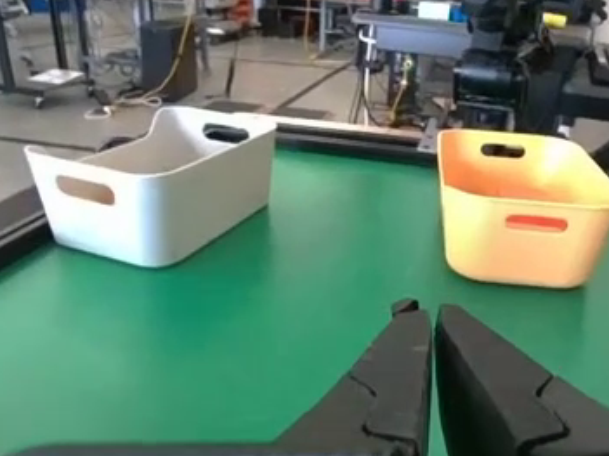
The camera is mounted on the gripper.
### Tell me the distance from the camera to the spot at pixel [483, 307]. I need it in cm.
43.5 cm

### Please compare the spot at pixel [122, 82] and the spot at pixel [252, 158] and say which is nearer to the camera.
the spot at pixel [252, 158]

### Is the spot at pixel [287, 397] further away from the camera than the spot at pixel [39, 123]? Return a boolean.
false

